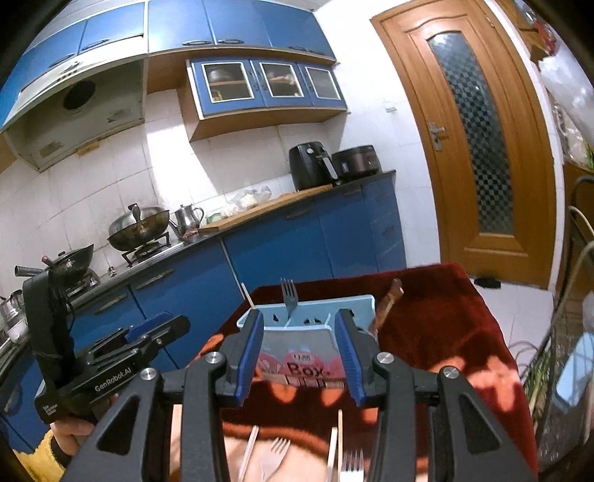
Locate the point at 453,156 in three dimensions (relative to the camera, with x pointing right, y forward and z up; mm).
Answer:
(932, 1026, 605)

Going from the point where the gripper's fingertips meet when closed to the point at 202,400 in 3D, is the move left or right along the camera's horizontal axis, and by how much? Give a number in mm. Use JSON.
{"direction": "left", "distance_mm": 31}

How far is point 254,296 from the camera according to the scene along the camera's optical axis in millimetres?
644

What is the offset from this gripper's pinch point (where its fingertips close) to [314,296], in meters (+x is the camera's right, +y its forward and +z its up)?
(0.039, 0.413, -0.059)

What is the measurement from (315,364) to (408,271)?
354mm

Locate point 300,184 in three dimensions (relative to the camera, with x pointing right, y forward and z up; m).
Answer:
(0.016, 1.329, 0.443)

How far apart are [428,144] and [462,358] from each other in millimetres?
1343

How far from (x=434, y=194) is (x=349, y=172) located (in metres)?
0.582

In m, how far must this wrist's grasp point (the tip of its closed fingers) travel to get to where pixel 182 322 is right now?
0.122

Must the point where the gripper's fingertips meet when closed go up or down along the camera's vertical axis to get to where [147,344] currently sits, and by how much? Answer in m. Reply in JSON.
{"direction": "down", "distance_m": 0.033}

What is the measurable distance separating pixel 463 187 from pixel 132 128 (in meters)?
1.973

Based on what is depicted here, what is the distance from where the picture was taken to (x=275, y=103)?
1056mm

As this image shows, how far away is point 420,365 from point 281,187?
140.5cm

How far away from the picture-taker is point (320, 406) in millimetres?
254

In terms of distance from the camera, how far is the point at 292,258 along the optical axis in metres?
0.991

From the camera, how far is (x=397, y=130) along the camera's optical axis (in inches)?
48.33

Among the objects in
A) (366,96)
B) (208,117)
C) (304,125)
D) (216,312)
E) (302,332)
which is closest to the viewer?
(302,332)

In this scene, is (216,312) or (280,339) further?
(216,312)

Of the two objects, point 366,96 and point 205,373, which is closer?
point 205,373

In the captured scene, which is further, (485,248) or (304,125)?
(304,125)

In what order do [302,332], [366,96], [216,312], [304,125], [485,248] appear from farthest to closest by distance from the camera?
[304,125]
[366,96]
[485,248]
[216,312]
[302,332]

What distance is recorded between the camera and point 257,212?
0.851 m

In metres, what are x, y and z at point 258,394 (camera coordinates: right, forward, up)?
(-0.060, 0.298, -0.209)

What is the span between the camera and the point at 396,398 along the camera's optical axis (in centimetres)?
5.7

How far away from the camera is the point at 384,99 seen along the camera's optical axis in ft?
3.841

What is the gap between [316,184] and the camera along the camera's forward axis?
1.265 meters

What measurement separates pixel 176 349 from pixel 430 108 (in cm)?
179.0
